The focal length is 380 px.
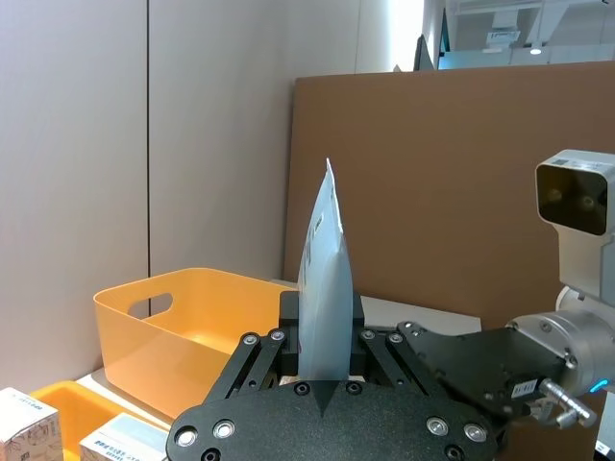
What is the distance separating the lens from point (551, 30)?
2.931m

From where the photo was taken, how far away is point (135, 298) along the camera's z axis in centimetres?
53.2

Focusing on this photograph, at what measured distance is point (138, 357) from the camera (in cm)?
42.8

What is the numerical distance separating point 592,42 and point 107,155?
3635 mm

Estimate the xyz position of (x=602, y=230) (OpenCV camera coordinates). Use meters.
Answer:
(0.168, -0.001, 0.212)

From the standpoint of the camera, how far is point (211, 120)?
0.671m

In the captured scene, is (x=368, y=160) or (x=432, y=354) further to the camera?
(x=368, y=160)

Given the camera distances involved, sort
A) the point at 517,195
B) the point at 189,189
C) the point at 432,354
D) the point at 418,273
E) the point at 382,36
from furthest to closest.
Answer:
the point at 382,36, the point at 418,273, the point at 517,195, the point at 189,189, the point at 432,354

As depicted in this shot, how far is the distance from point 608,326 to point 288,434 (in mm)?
256

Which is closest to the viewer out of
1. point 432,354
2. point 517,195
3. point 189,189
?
point 432,354

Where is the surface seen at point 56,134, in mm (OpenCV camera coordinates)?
(-285, -111, 426)

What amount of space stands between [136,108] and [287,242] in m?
0.541

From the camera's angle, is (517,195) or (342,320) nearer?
(342,320)

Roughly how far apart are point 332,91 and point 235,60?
248mm

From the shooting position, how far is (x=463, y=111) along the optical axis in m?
0.749

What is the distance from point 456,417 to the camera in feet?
0.412

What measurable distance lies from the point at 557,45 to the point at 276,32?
3.110 meters

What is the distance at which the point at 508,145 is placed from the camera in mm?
722

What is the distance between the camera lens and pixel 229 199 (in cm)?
75.3

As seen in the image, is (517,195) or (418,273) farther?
(418,273)

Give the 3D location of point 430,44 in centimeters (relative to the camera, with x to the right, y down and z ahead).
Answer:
(78.1, -118.0, 235.5)

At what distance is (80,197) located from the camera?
0.462 metres

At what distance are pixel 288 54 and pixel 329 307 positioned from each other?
2.846ft
